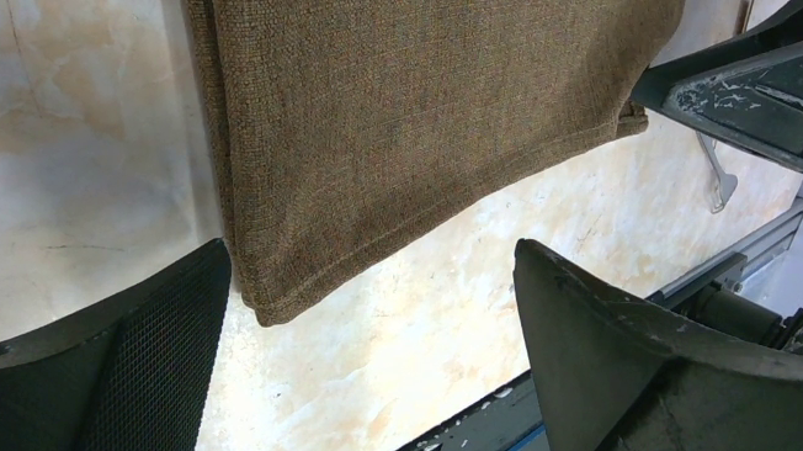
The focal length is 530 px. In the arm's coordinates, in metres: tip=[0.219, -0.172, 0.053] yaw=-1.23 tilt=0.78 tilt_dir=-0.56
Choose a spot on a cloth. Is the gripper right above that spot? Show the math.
Cloth: at (434, 25)
Going straight down, the gripper lands at: (312, 213)
Offset right in the image ~ 0.052 m
Offset up in the image ~ 0.055 m
Image right, in the arm's axes = (cos(yaw), sin(yaw)) = (cos(-1.23), sin(-1.23)) = (0.334, -0.942)
Image up, in the arm's axes = (-sin(yaw), cos(yaw)) = (0.942, 0.334)
Move = offset right * image right + offset up * image up = 0.052 * (0.334, -0.942) + 0.055 * (0.942, 0.334) = (0.069, -0.031) m
Target = tip + move = (0.219, -0.172) + (0.069, -0.031) = (0.288, -0.203) m
Length of the move = sqrt(0.069**2 + (-0.031)**2) = 0.076 m
Lined up (within 0.02 m)? 0.076 >= 0.02, so no
